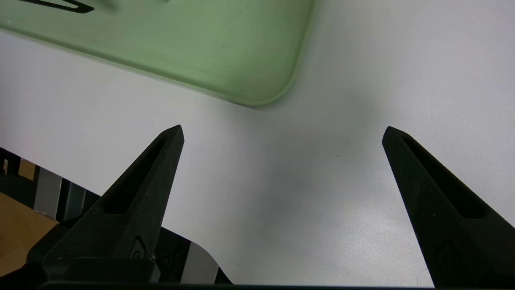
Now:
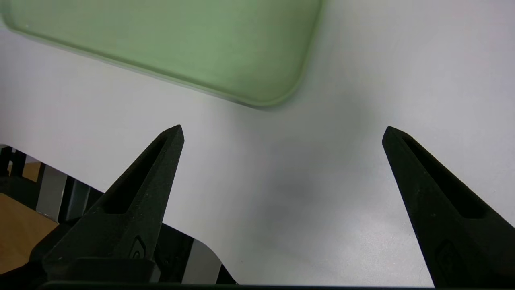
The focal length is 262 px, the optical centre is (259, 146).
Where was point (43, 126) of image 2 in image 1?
[35, 126]
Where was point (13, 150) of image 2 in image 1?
[7, 152]
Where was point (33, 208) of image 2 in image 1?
[31, 206]
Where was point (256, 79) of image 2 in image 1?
[251, 78]
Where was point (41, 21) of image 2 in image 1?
[28, 18]
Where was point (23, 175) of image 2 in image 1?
[19, 174]
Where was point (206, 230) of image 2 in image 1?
[202, 231]
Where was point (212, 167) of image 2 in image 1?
[208, 168]
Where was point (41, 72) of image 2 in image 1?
[30, 71]
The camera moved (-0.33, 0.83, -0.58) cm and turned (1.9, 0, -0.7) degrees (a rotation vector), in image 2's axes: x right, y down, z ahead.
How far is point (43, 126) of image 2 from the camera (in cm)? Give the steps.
Match in image 1: (35, 126)
Lens distortion: small
Without the rotation = (35, 126) rotated by (-1.9, 0, 0.7) degrees = (36, 132)
Shift in x = 36 - 43 = -7 px, too small to triangulate
Estimated depth ≈ 31.3 cm
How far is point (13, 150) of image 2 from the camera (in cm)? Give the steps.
Match in image 1: (7, 152)
Lens distortion: small
Without the rotation = (7, 152) rotated by (-1.9, 0, 0.7) degrees = (7, 158)
Shift in y = 158 - 150 = 8 px, too small to triangulate
Estimated depth ≈ 49.0 cm
